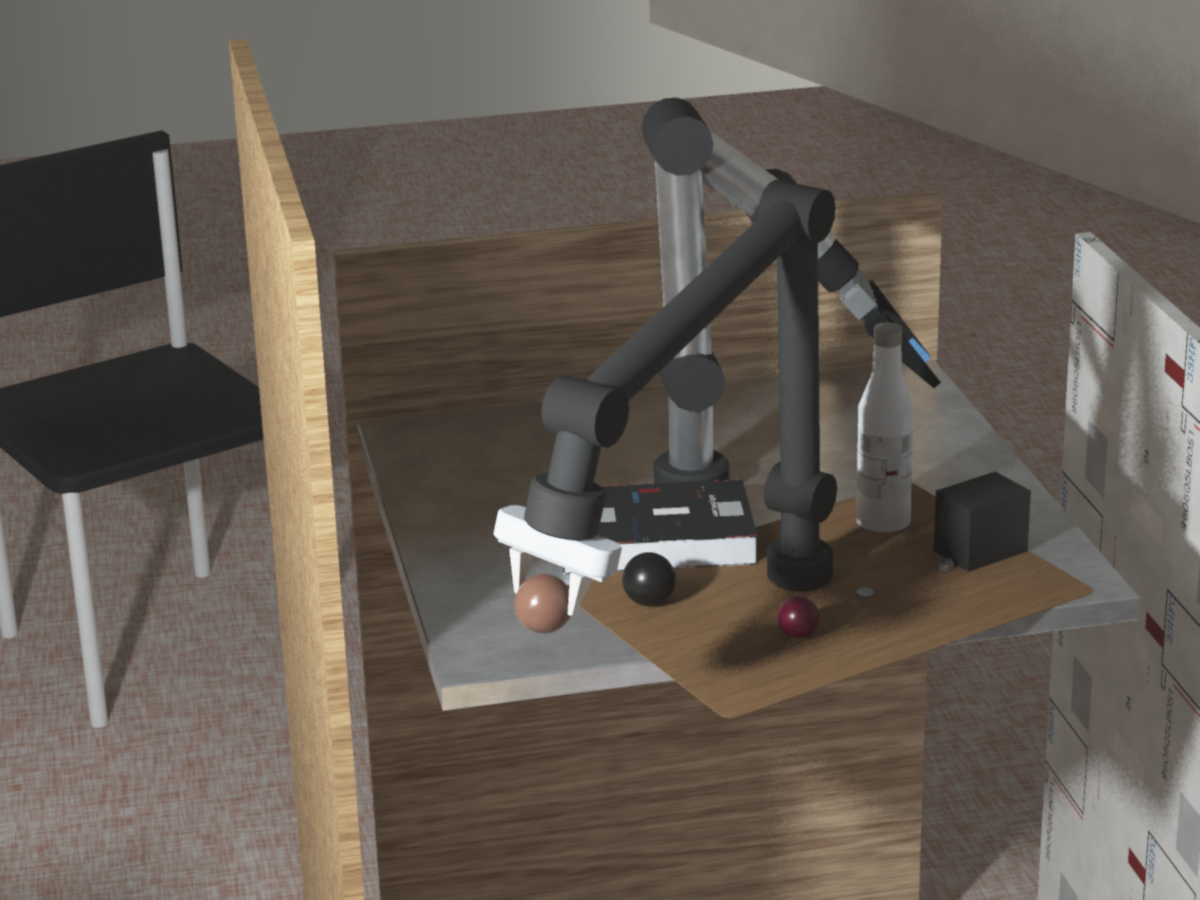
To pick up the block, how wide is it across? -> I'd say 0.10 m.
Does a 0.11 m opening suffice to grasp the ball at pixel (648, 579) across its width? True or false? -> True.
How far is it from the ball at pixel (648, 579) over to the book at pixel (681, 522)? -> My estimate is 0.15 m.
